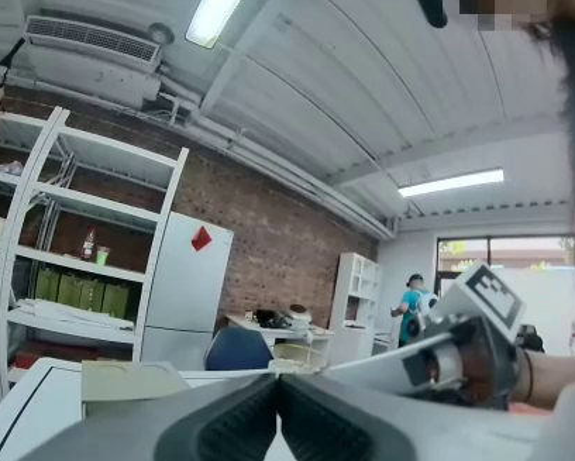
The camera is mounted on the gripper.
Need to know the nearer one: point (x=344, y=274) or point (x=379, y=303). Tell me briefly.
That's point (x=344, y=274).
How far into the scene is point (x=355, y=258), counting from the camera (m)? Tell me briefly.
Close to 3.19 m.
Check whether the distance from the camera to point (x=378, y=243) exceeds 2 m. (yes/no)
yes
